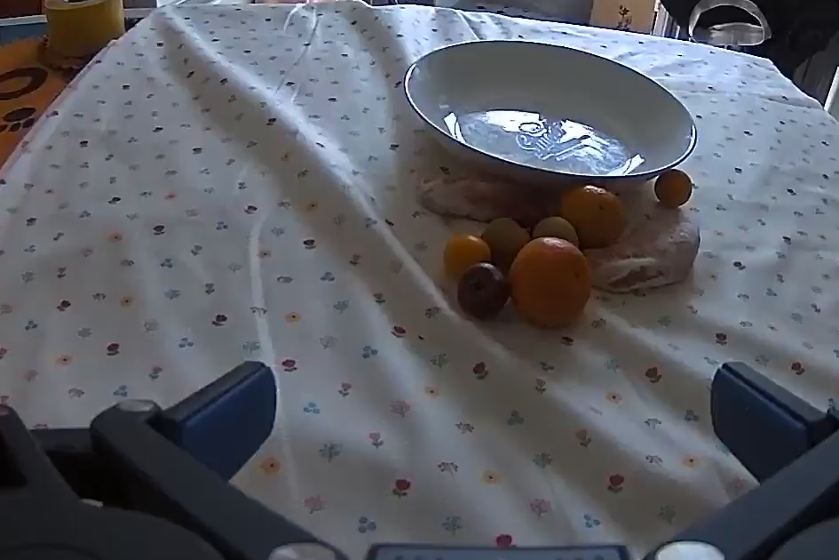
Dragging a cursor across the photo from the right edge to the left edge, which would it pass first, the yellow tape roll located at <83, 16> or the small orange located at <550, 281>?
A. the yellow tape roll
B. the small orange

B. the small orange

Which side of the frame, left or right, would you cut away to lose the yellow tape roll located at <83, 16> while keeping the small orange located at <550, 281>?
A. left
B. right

A. left

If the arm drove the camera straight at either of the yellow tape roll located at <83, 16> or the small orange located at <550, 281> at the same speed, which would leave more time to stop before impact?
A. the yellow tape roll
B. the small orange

A. the yellow tape roll

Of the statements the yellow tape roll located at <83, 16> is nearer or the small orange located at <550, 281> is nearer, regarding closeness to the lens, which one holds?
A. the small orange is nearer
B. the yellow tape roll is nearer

A. the small orange is nearer

